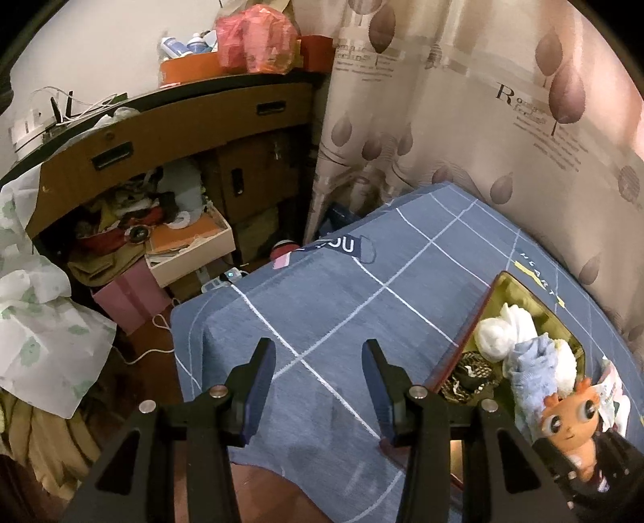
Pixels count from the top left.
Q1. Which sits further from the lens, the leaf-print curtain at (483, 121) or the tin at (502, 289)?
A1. The leaf-print curtain.

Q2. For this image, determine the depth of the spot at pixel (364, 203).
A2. About 73.3 centimeters.

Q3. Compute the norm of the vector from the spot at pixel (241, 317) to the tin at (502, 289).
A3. About 29.5 centimeters.

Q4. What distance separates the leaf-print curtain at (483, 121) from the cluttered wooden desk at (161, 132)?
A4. About 68.2 centimeters.

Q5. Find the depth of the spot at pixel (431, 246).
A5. About 31.8 centimeters.

